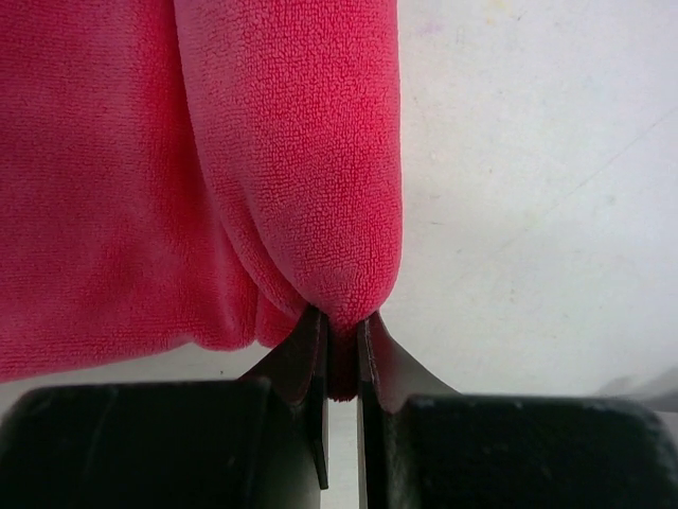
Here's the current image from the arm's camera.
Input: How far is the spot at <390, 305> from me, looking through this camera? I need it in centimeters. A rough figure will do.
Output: 20cm
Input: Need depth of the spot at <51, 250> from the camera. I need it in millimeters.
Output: 134mm
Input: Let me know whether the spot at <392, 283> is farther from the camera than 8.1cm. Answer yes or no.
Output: yes
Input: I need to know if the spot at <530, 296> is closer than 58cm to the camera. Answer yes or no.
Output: yes
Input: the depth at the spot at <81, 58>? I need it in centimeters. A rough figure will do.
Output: 13cm
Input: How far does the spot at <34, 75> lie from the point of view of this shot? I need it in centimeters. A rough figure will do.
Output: 13cm
